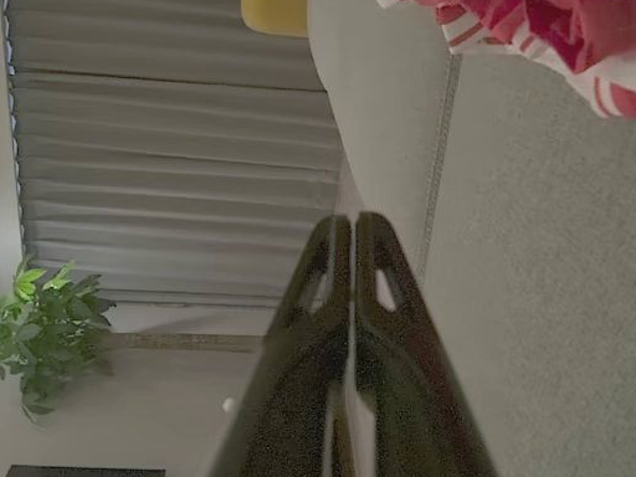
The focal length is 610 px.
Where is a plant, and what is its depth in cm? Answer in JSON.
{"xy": [44, 319], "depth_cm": 328.4}
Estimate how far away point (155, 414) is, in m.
3.260
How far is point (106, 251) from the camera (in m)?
4.047
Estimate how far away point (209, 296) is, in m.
4.209
